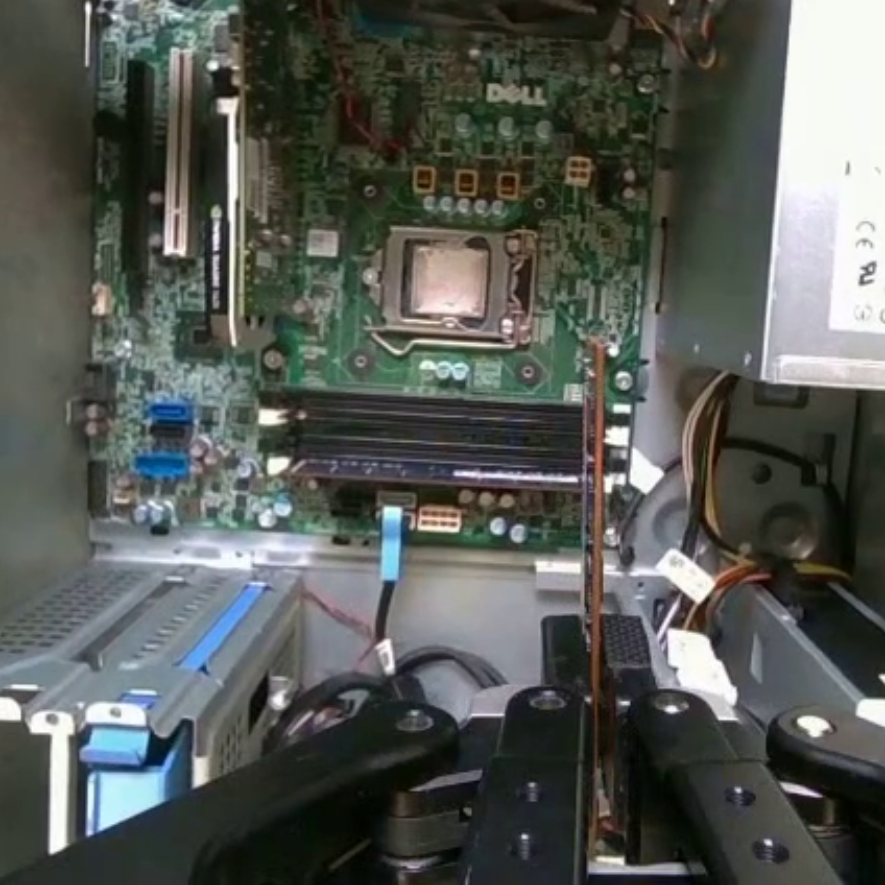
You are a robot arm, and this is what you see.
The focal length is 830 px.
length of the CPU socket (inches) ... 3
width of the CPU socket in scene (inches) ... 2
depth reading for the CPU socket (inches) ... 14
